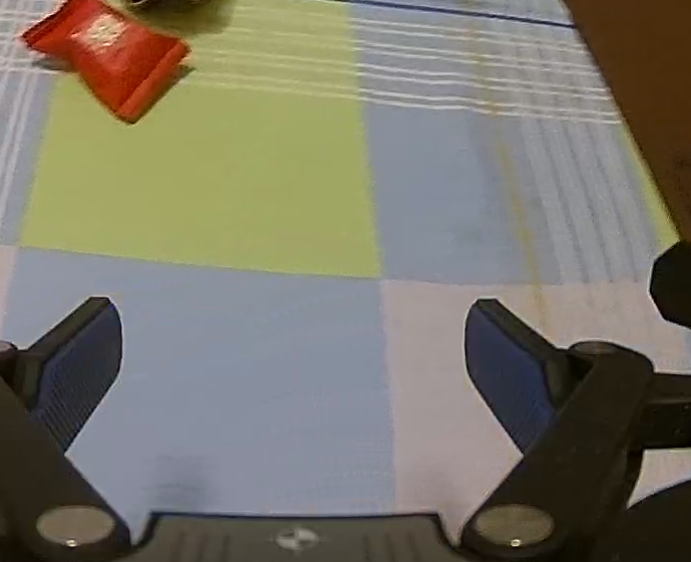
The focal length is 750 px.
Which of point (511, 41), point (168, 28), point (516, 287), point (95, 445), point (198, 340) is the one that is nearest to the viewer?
point (95, 445)

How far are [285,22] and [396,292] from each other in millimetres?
160

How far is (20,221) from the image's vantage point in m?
0.284

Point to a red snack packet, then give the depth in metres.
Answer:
[107,54], 0.310 metres

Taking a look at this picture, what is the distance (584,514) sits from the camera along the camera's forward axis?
6.8 cm

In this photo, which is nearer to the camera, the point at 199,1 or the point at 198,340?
the point at 198,340

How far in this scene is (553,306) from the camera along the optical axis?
317 mm

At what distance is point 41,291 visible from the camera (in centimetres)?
27.1

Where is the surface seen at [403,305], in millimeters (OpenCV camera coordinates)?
(23, 10, 304)

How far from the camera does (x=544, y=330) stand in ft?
1.018

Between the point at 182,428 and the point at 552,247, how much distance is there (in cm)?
18.0

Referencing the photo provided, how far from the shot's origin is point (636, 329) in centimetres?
31.9

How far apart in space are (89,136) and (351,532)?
282mm

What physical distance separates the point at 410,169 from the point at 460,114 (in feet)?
0.154

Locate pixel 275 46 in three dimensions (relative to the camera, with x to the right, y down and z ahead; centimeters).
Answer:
(-3.5, -11.6, 35.9)

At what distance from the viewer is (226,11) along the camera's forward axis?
1.194 feet

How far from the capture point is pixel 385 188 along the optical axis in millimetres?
330

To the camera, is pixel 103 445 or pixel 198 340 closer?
pixel 103 445
